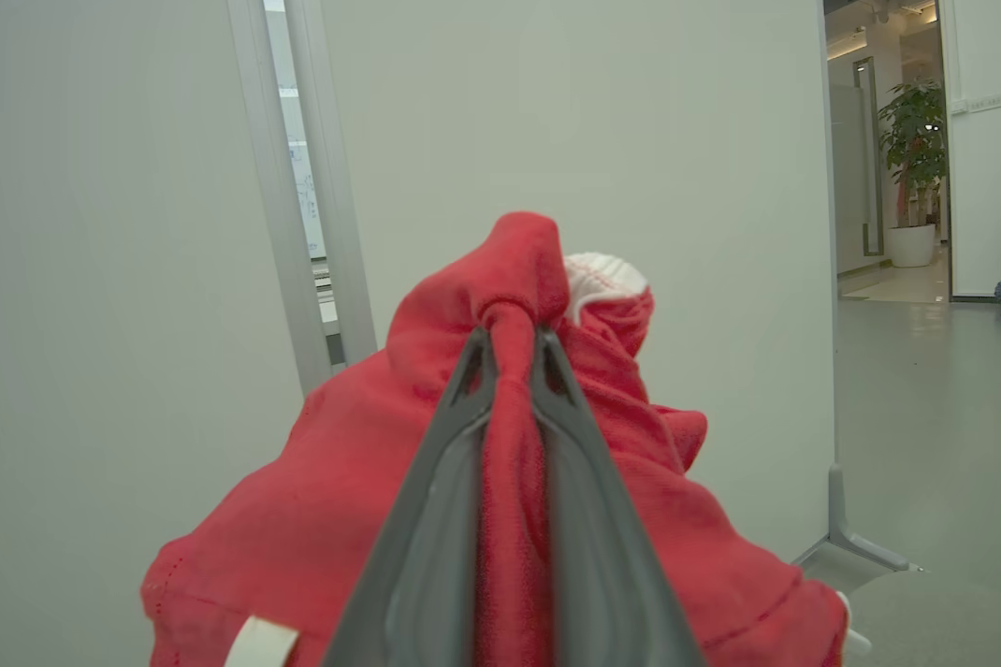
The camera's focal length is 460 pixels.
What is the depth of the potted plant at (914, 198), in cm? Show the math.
Real span ≈ 143.2 cm
Opposite edges: (910, 83), (917, 265)
Span in the image = √((917 - 910)² + (265 - 83)²) = 182 px
Depth = focal length · real span / span in the image = 460 · 143.2 / 182 = 361.9 cm
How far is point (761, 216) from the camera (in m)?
0.81
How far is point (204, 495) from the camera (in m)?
0.43
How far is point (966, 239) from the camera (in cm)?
303.5
